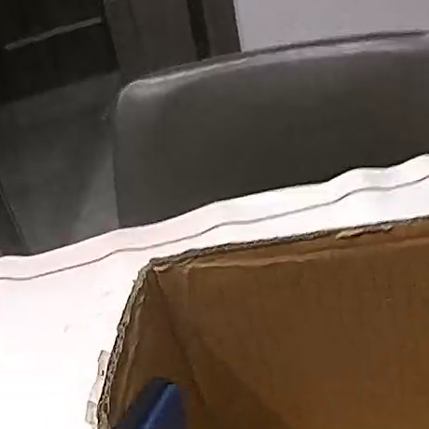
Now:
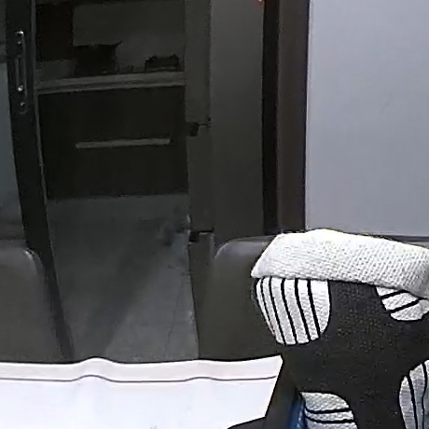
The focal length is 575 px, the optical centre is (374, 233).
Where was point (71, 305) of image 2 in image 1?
[23, 211]
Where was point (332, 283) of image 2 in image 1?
moved
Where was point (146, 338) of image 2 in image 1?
[106, 224]
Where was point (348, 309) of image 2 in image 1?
moved
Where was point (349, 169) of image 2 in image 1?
out of view
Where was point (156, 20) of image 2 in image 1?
out of view
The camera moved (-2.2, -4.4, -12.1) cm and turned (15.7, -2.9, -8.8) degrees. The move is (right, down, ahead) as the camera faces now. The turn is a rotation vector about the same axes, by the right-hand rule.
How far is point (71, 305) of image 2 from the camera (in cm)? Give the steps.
Same point in image 1: (23, 211)
Lens distortion: too large to triangulate
Estimated depth ≈ 200.9 cm
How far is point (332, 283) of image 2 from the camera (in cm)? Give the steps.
Same point in image 1: it moved, so can't triangulate
Estimated depth ≈ 9.4 cm
